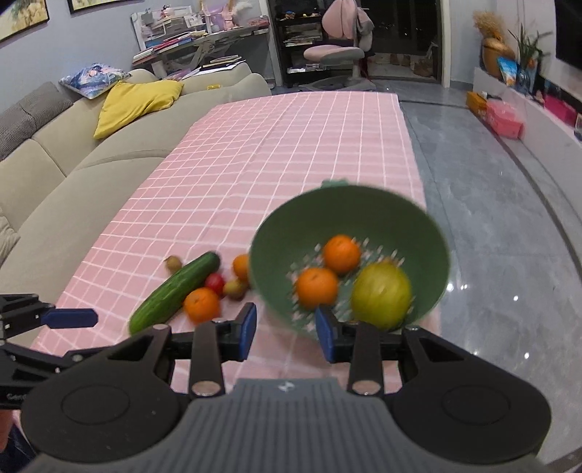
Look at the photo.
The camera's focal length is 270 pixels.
the spot at pixel (x=501, y=312) distance from lens:
24 in
sensor-to-spot at pixel (x=330, y=28) distance:
65 in
lens-to-spot at pixel (x=283, y=284) distance:
12 in
the spot at pixel (x=311, y=112) distance to camera:
28 in
the spot at pixel (x=252, y=78) vs the spot at pixel (x=75, y=332) farther:
The spot at pixel (x=252, y=78)
estimated depth of the spot at pixel (x=500, y=115):
47 in
the spot at pixel (x=330, y=28) → the spot at pixel (x=500, y=115) length:
57 in
